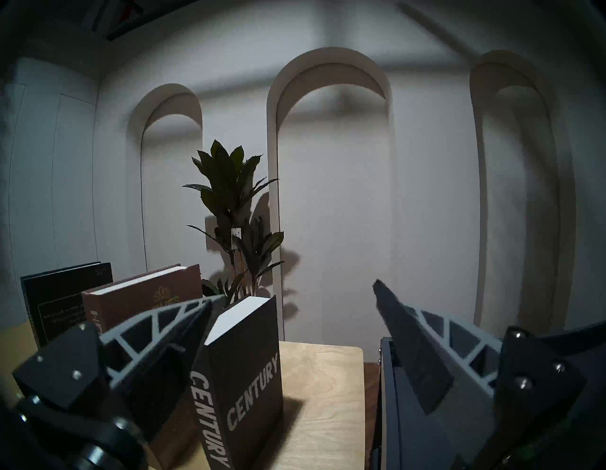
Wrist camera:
For this image, determine the depth of the surface at (125, 191). Tell me briefly.
Answer: Looks like 5.8 ft.
Guess how far the surface at (319, 132) is from the lens. Tell me briefly.
Answer: Somewhere near 5.2 ft.
What's the depth of the surface at (302, 27) in this frame? Tell me briefly.
Answer: 4.5 ft from the camera.
Is it the surface at (469, 184) or the surface at (288, 345) that's closer to the camera? Tell me briefly.
Answer: The surface at (288, 345), it seems.
I need to know: is the surface at (400, 215) nearer the camera than the surface at (99, 182) is?
Answer: yes
